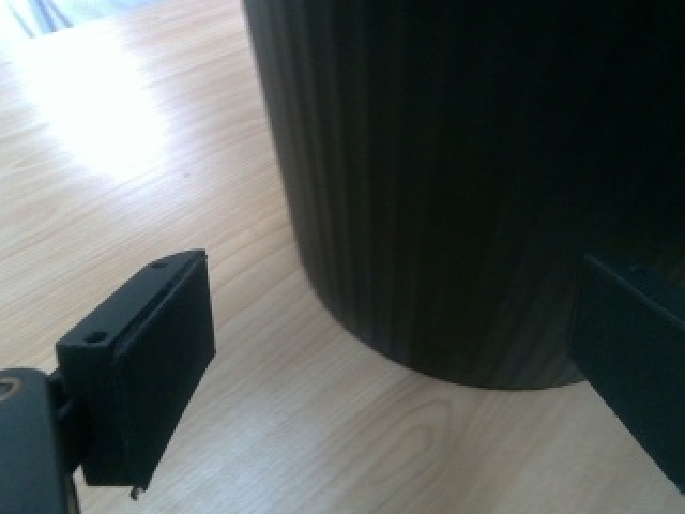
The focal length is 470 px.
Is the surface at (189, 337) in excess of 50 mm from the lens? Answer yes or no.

Yes.

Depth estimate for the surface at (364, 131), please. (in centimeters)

About 12.3 cm.

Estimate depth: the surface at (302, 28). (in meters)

Roughly 0.115 m from the viewpoint.

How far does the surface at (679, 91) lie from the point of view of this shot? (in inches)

About 3.6 in from the camera.

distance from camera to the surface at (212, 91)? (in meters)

Its depth is about 0.370 m.

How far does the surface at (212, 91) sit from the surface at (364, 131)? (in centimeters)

~28.8 cm

